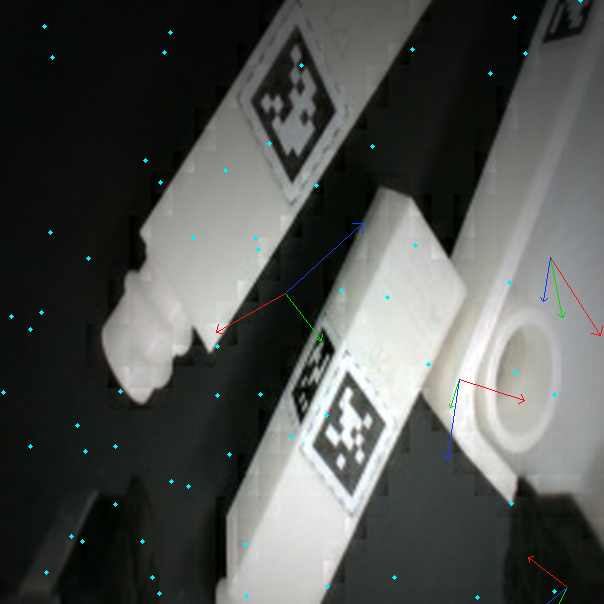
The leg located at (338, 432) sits 15.2 centimetres from the camera.
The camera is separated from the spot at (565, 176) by 19.3 centimetres.
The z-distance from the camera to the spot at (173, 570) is 17.8 centimetres.
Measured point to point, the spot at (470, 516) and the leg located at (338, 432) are 9.1 centimetres apart.
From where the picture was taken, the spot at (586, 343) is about 20.6 centimetres away.
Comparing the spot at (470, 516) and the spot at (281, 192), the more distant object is the spot at (470, 516).
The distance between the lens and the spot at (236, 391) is 17.5 centimetres.
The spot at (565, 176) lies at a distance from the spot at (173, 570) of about 19.7 centimetres.
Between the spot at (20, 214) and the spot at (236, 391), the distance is 8.5 centimetres.
